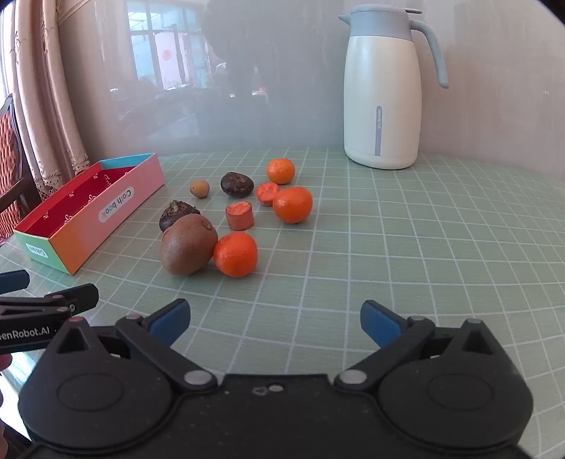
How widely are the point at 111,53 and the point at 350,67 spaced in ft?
1.992

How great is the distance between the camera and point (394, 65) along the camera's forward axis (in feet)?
0.956

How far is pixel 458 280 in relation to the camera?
20.3 centimetres

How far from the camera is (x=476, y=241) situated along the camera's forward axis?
0.239 m

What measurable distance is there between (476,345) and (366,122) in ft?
1.209

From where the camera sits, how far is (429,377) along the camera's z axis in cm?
5.0

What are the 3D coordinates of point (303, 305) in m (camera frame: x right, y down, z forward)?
(0.021, 0.054, 0.208)

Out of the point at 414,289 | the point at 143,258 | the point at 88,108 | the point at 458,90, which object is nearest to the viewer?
the point at 414,289

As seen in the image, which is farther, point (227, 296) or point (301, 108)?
point (301, 108)

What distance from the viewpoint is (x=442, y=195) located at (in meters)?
0.317

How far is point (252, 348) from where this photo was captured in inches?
7.09

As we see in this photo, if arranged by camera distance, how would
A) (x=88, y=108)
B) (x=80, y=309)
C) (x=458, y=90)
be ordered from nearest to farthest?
(x=80, y=309) < (x=458, y=90) < (x=88, y=108)

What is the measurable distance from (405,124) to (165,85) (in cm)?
52.3

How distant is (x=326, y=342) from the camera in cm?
17.9

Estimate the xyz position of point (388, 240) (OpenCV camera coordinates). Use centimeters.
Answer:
(11.7, 0.1, 25.9)

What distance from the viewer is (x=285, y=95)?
47.7 centimetres

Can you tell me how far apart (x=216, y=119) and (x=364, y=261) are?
1.547 ft

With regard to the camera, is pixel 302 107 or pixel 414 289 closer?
pixel 414 289

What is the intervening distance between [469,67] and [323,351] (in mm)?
565

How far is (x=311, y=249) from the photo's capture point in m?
0.263

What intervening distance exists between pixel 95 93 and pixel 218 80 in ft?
1.354

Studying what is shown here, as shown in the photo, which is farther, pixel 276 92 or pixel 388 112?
pixel 276 92

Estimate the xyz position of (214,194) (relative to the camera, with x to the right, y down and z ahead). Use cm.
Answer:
(-9.3, -6.6, 37.8)
